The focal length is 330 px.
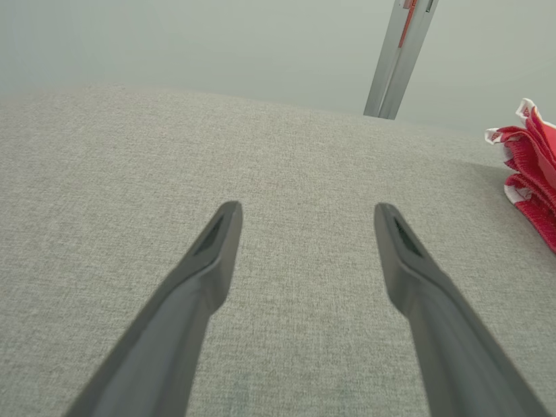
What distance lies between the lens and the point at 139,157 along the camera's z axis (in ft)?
0.91

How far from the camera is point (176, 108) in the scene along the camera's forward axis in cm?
36.2

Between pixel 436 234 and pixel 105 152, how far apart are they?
0.903ft

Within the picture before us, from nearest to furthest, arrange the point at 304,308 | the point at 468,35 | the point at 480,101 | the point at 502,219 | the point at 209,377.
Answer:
the point at 209,377 < the point at 304,308 < the point at 502,219 < the point at 468,35 < the point at 480,101

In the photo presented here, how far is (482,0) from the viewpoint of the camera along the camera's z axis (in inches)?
22.00

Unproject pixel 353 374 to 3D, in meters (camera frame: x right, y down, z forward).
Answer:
(0.039, 0.084, 0.165)

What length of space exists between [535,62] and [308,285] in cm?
74.9

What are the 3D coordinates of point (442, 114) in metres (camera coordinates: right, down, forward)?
(0.374, -0.213, 0.707)

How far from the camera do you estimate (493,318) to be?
191 millimetres

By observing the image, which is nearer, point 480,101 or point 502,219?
point 502,219

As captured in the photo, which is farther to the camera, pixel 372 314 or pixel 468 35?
pixel 468 35

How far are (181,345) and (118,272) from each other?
0.478ft

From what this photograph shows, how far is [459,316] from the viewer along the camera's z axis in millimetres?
65

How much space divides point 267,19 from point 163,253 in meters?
0.57

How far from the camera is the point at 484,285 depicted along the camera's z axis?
0.21 meters

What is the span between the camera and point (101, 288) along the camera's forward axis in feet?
0.61

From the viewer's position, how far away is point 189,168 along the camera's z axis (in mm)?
273

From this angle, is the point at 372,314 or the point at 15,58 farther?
the point at 15,58

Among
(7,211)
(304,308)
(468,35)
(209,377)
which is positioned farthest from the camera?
(468,35)

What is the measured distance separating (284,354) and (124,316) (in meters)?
0.09

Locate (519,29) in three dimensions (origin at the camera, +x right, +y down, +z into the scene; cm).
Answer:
(47.4, -35.1, 58.2)

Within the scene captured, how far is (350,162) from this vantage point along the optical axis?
304mm

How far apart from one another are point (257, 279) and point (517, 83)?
75.7 centimetres
